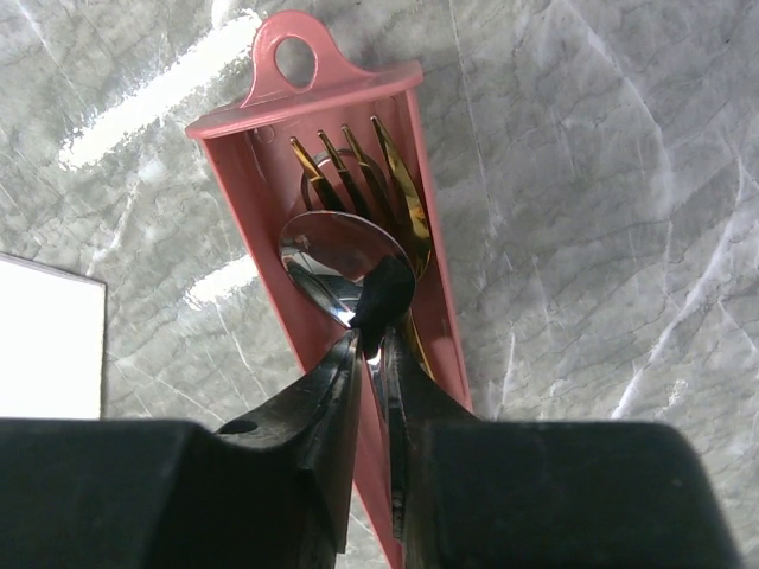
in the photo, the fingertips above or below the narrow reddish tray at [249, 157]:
below
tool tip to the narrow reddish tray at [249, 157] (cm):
7
